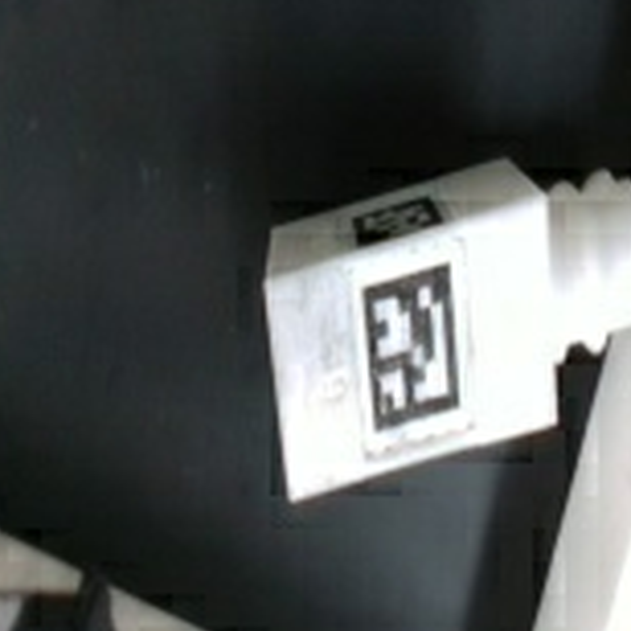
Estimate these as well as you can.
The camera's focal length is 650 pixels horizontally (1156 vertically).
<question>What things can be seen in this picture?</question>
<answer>A white block with black-and-white markers, a ridged white part, a dark surface and pale edges</answer>
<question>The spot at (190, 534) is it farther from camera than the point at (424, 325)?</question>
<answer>yes</answer>
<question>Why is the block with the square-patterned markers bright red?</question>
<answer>The block isn't red; it is white.</answer>
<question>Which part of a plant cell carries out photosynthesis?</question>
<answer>The chloroplast</answer>
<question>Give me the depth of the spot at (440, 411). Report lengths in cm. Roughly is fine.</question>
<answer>I'd estimate 15 cm.</answer>
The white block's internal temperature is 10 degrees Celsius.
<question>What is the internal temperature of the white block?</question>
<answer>The white block's internal temperature is 10 degrees Celsius.</answer>
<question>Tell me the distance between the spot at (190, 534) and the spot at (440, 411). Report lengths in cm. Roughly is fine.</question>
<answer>Roughly 8 cm.</answer>
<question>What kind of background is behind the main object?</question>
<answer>It is a plain, dark, nearly black surface.</answer>
